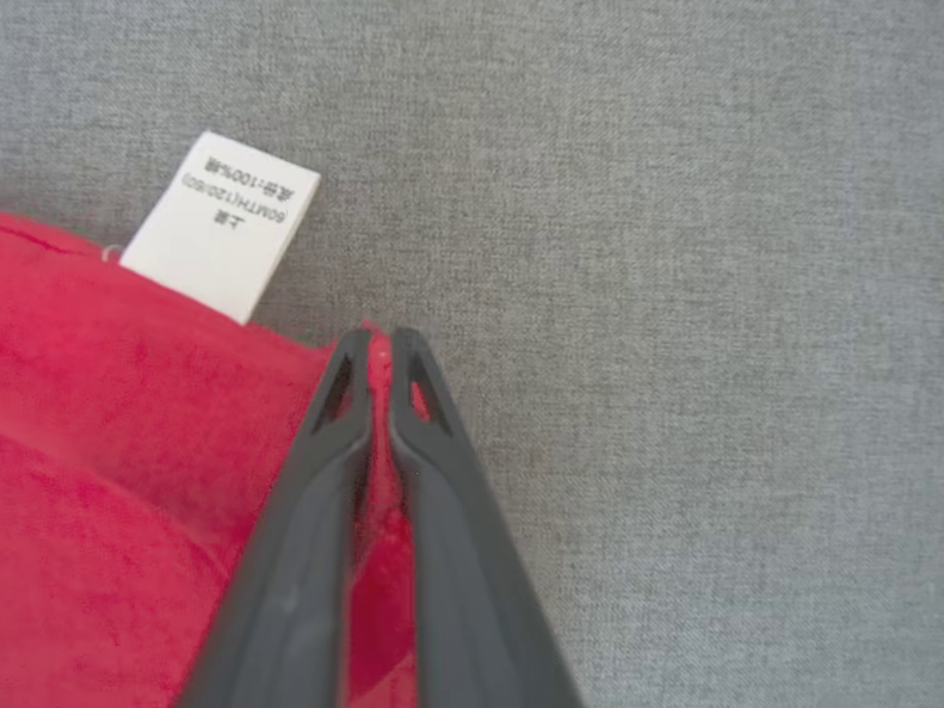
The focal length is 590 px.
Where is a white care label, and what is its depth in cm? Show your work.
Position in the image: (217, 229)
Endpoints: (183, 294), (255, 149)
Span in pixels = √((255 − 183)² + (294 − 149)²) = 162 px
Real span ≈ 3.1 cm
Distance from the camera = focal length × real span ÷ span in pixels = 590 × 3.1 ÷ 162 = 11.3 cm
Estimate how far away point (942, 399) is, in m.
0.13
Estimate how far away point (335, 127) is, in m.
0.13
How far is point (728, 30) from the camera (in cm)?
13.4
